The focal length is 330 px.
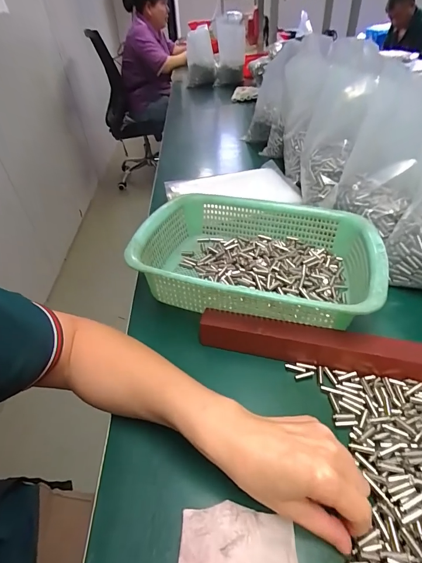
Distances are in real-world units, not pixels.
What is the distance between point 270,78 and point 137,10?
1.51 metres

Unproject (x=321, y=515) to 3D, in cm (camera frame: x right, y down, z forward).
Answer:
(7.9, 16.7, 23.3)

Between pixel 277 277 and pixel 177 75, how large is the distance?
210.5cm

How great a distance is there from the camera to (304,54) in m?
0.70

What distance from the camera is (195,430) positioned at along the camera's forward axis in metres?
0.25

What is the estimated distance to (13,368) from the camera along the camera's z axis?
0.27m

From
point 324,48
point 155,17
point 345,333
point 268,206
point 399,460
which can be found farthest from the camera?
point 155,17

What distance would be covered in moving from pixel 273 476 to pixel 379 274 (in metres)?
0.23

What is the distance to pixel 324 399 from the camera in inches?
13.10

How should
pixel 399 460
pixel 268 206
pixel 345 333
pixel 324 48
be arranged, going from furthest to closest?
pixel 324 48 → pixel 268 206 → pixel 345 333 → pixel 399 460

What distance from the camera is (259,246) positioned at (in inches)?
18.93

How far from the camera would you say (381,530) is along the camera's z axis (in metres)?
0.24

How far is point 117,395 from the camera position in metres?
0.30

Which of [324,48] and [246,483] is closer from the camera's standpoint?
[246,483]

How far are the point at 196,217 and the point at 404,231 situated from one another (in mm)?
299

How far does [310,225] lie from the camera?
1.620 feet

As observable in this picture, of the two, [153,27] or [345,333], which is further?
[153,27]

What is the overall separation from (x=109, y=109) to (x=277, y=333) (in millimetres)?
2254

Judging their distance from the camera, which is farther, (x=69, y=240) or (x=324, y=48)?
(x=69, y=240)

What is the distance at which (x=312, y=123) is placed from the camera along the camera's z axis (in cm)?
63.1

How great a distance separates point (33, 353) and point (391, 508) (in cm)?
30.7

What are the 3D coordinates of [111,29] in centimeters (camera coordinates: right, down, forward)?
(-53.6, -135.4, 175.3)

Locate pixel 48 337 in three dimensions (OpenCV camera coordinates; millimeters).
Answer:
(-142, 49, 285)
